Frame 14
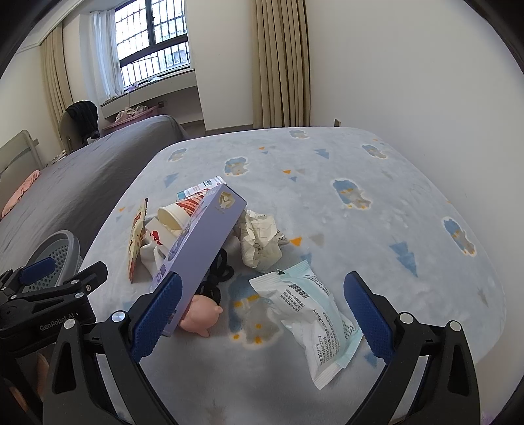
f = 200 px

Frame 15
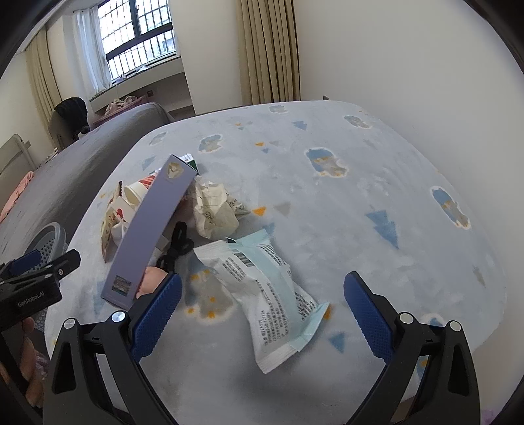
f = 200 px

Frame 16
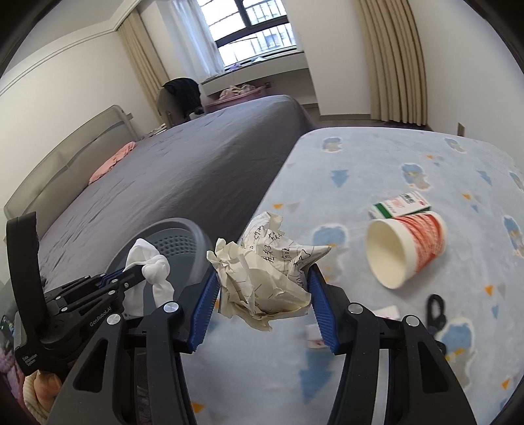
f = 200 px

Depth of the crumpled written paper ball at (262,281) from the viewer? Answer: around 9.7 cm
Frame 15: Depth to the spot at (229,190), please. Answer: around 26.8 cm
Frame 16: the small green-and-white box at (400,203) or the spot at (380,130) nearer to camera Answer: the small green-and-white box at (400,203)
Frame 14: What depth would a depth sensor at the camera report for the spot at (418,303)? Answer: around 16.1 cm
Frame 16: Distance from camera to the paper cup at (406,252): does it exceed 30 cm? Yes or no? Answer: no
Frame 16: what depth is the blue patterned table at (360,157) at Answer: around 35.9 cm
